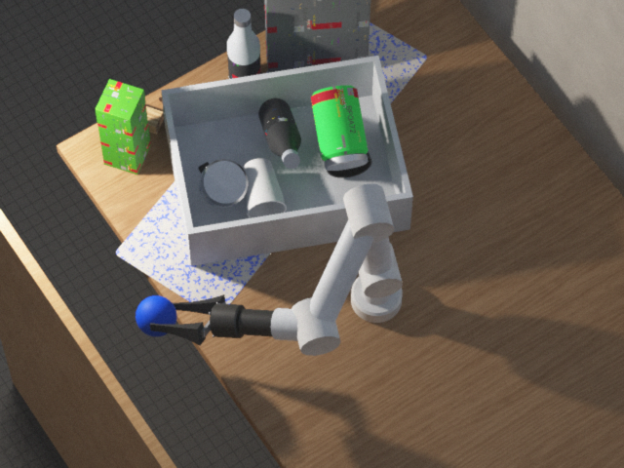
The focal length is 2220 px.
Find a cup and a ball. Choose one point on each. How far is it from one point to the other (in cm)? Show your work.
Cup: at (262, 189), depth ≈ 395.1 cm
Ball: at (155, 314), depth ≈ 375.8 cm
Difference in the image plane ≈ 27.9 cm
Depth difference = 395.1 − 375.8 = 19.3 cm
Total distance = √(difference in the image plane² + depth difference²) = √(27.9² + 19.3²) = 33.9 cm
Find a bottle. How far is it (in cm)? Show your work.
Location: (281, 131)
Edge pixels: (266, 138), (296, 128)
Apparent size = √((296 − 266)² + (138 − 128)²) = 32 px
Real size ≈ 5.7 cm
Depth = focal length × real size ÷ apparent size = 2220 × 5.7 ÷ 32 = 395.4 cm
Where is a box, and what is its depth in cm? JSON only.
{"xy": [123, 127], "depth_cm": 390.7}
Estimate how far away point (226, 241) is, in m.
3.902
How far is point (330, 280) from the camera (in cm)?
364.3
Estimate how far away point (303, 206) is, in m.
4.013
